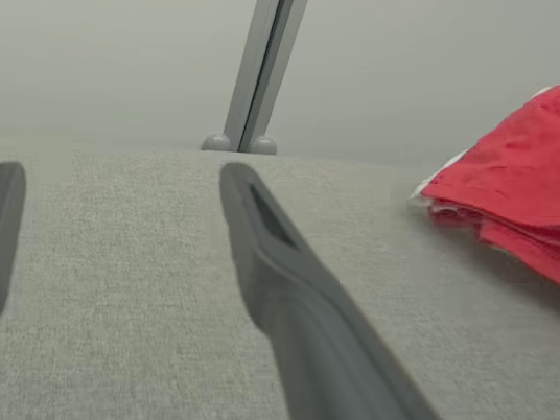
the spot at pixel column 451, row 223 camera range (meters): 0.395
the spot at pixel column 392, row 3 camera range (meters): 0.700
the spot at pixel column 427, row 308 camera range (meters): 0.307
